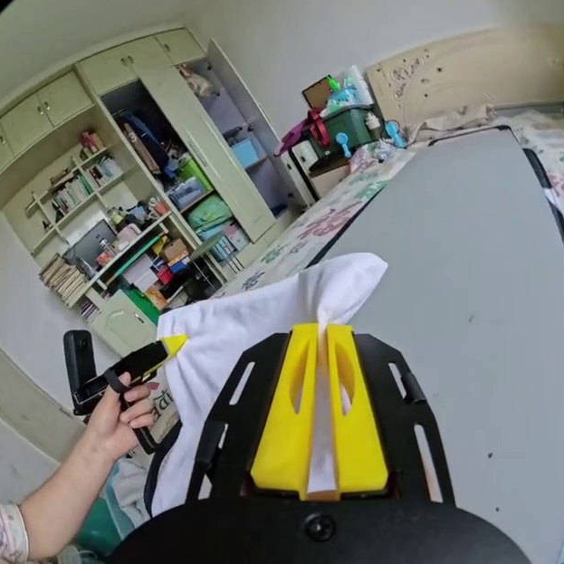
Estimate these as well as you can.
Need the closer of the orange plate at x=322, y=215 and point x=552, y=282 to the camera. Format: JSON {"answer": null}
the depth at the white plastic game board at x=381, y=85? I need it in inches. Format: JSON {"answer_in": null}
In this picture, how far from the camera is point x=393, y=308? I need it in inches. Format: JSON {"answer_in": 20.9}
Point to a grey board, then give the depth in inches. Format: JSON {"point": [468, 253], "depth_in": 21.1}
